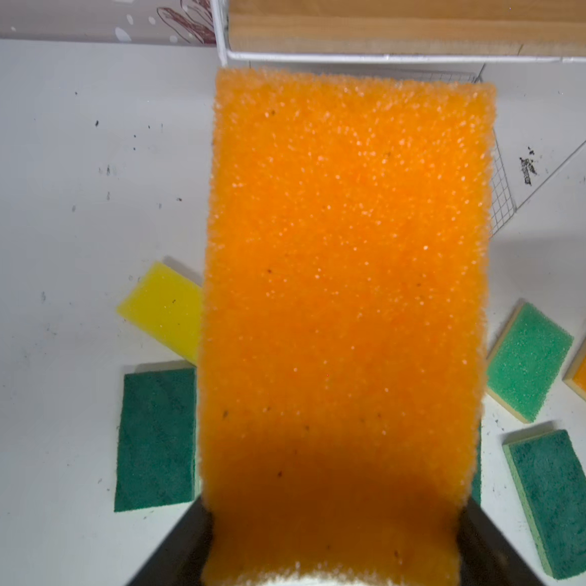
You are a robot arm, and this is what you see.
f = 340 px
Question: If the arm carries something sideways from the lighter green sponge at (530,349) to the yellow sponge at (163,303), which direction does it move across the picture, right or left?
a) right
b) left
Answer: b

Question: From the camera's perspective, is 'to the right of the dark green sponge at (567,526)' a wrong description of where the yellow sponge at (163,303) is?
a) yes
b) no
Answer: a

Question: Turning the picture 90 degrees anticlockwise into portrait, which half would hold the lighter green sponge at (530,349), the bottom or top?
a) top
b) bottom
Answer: a

